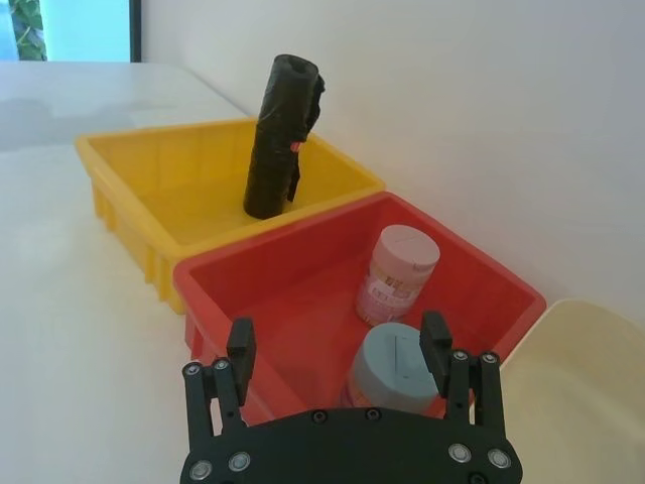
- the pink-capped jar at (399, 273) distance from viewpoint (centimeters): 30.2
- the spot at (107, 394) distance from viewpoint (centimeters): 24.9
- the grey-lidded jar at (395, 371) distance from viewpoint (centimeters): 21.1
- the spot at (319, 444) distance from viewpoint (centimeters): 10.5
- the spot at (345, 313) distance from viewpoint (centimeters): 34.8
